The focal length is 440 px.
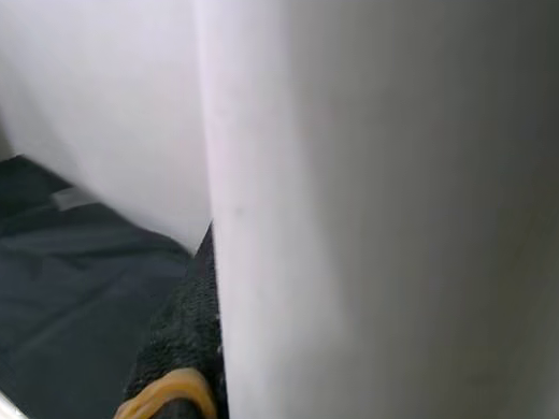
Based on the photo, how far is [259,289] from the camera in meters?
0.056

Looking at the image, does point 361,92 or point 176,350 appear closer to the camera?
point 361,92

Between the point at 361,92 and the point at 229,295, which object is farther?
the point at 229,295

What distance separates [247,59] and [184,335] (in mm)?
43

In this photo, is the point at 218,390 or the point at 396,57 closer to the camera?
the point at 396,57

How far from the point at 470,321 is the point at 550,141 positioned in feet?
0.072

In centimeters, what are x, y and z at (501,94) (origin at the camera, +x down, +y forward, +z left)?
(-1.1, 3.9, -2.1)

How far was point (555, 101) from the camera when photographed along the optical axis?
0.040 m

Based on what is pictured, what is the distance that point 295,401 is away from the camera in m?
0.060

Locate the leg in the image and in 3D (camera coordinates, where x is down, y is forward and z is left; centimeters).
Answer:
(398, 192), at (-0.2, 4.4, -1.2)

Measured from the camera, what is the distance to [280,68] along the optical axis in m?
0.043

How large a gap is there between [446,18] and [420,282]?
2.7 centimetres

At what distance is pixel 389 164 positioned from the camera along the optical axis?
43mm

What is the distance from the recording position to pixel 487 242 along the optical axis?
4.5cm

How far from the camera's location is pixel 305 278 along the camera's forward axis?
5.1 centimetres

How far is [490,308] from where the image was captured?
0.161 ft

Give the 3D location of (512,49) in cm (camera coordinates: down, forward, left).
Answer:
(-1.5, 3.7, -2.1)
